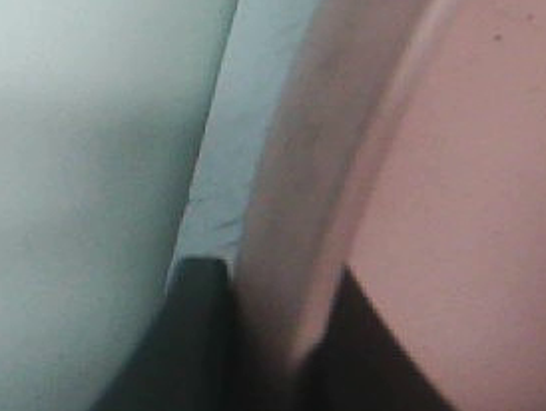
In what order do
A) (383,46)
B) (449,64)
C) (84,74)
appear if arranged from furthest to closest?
(84,74) → (449,64) → (383,46)

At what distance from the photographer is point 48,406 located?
21.0 centimetres

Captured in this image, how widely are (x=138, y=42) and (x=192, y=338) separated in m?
0.112

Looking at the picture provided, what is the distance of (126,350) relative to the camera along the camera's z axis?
218mm

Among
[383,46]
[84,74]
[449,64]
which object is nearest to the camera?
[383,46]

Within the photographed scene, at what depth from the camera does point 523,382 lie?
5.66 inches

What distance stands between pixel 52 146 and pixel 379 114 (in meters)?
0.123

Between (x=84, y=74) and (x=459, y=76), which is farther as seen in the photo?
(x=84, y=74)

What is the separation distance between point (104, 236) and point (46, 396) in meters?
0.034

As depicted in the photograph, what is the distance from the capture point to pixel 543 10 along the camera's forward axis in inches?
4.80

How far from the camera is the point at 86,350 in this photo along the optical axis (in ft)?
0.696

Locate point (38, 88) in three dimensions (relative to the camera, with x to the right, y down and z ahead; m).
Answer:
(-0.045, -0.022, 0.188)

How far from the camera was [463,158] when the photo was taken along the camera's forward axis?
12.5 centimetres

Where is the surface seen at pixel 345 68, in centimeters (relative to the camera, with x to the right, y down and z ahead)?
(0.7, -1.2, 8.8)

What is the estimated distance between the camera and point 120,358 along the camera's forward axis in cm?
21.8

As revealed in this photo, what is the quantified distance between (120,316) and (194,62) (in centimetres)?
5.6

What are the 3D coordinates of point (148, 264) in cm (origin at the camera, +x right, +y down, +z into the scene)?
(-2.7, 1.2, 21.5)

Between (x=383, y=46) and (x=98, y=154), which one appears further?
(x=98, y=154)

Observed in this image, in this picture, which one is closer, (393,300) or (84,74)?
(393,300)

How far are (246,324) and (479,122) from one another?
0.042 m

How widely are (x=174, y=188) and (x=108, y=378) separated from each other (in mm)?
42

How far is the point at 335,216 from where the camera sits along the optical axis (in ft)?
0.287

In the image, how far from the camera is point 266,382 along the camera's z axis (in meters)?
0.100
